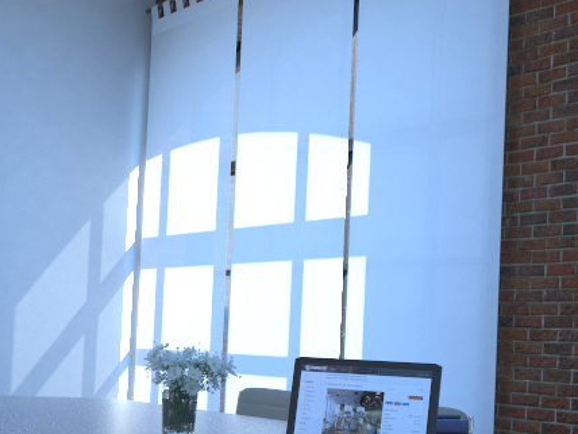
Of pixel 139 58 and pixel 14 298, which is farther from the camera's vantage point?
pixel 139 58

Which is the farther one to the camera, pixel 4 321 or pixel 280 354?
pixel 4 321

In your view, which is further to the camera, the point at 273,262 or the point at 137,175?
the point at 137,175

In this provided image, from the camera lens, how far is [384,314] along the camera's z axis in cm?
703

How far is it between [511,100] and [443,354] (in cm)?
139

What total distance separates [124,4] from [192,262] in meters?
2.26

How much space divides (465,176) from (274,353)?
193 cm

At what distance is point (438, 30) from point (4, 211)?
364cm

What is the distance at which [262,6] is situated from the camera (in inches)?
329

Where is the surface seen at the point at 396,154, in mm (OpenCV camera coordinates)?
(612, -355, 7090)

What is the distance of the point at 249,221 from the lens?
8.22 meters

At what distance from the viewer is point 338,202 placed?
24.5 feet

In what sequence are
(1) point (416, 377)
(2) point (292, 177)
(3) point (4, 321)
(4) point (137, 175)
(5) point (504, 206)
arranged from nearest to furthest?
1. (1) point (416, 377)
2. (5) point (504, 206)
3. (2) point (292, 177)
4. (3) point (4, 321)
5. (4) point (137, 175)

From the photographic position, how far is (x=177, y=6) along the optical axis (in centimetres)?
928

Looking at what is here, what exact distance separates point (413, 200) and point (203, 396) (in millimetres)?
2432

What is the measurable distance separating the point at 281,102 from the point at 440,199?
1710 mm

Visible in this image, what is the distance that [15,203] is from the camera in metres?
8.87

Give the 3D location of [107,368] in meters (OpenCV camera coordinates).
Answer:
(-1.42, 1.18, 9.24)

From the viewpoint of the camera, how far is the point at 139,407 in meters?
5.43

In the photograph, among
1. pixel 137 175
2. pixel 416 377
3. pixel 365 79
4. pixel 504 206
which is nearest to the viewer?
pixel 416 377

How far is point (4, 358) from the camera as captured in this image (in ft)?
28.6

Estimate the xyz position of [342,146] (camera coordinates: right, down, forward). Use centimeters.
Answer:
(32, -43, 750)

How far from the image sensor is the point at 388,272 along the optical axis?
704cm
